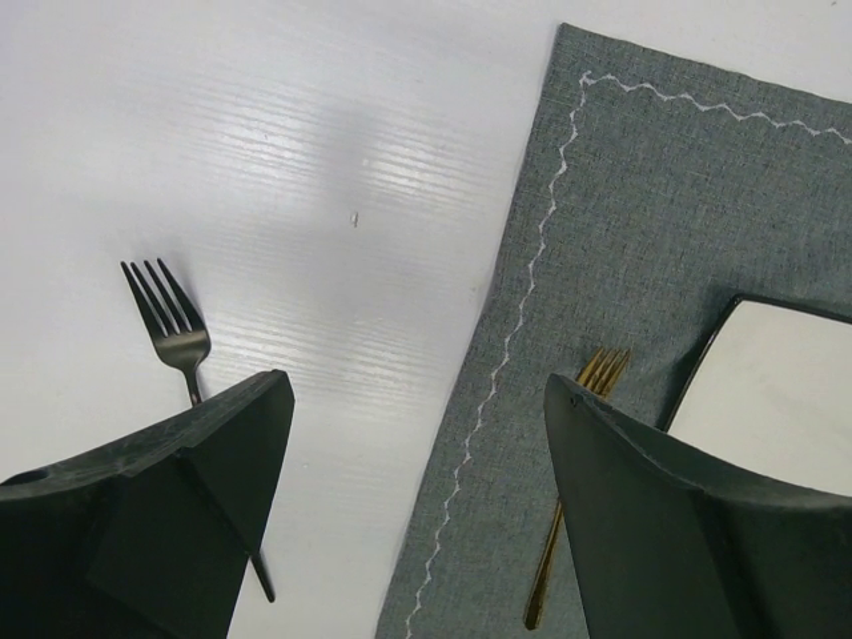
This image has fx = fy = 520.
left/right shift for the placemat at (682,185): right by 138 millimeters
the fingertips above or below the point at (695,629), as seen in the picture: above
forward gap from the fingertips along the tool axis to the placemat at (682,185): 155 millimeters
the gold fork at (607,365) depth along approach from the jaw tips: 91 millimeters
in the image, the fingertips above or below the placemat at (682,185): below
